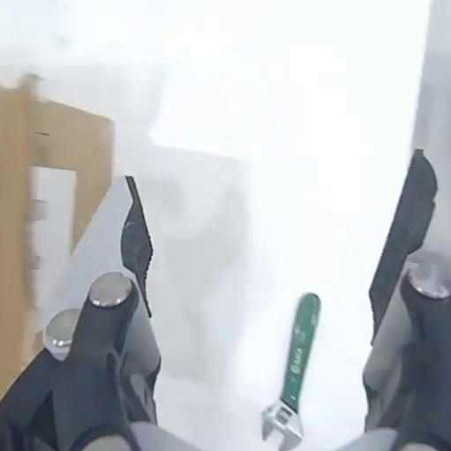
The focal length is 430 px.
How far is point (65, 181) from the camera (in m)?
0.354
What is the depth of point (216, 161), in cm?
41.5
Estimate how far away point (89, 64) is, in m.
0.426
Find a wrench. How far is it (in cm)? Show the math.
Location: (291, 369)
Edges: (281, 436), (300, 298)
Apparent size = √((300 - 281)² + (436 - 298)²) = 139 px
True size ≈ 13.4 cm
Distance = focal length × true size / apparent size = 430 × 13.4 / 139 = 41.5 cm
